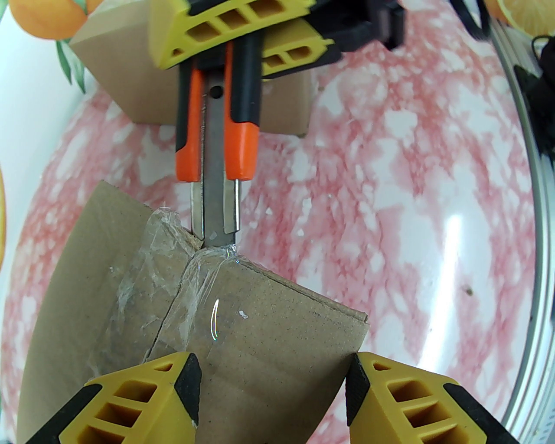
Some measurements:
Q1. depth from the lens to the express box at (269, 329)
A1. It's about 9.0 cm away.

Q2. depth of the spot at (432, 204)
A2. It's about 26.2 cm away.

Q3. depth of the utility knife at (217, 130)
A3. It's about 11.0 cm away.

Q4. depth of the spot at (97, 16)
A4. It's about 19.2 cm away.

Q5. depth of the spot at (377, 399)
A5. It's about 6.0 cm away.

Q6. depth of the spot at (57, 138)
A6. It's about 37.4 cm away.

